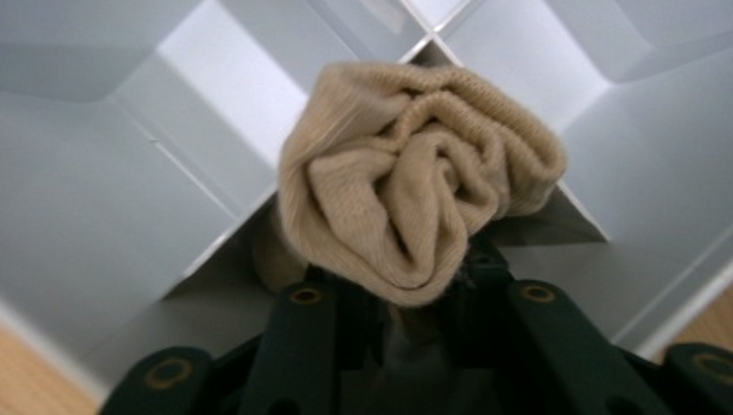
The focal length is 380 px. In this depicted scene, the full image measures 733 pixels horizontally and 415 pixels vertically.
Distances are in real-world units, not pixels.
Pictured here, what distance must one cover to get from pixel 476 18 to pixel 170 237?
117 millimetres

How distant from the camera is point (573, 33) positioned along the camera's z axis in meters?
0.130

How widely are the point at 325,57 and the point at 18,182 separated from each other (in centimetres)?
8.7

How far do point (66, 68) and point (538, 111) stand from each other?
143 mm

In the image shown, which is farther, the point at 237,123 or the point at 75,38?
the point at 237,123

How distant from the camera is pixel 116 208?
0.293ft

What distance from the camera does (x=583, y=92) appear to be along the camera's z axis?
0.132m

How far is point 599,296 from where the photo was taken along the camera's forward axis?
75mm

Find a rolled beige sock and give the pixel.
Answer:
(414, 199)

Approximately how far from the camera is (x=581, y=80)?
13.2 centimetres

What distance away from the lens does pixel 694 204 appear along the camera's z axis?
0.075m

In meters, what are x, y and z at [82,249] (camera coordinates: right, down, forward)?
(-0.054, 0.008, 0.070)

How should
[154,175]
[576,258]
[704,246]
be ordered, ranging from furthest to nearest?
[154,175] > [576,258] > [704,246]

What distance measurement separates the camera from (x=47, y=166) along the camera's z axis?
0.080m

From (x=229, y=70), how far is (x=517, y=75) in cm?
9.7

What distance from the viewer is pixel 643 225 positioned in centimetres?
8.0

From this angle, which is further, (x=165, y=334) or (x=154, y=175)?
(x=154, y=175)

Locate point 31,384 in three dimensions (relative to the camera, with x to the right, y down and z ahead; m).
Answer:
(-0.120, 0.064, 0.135)
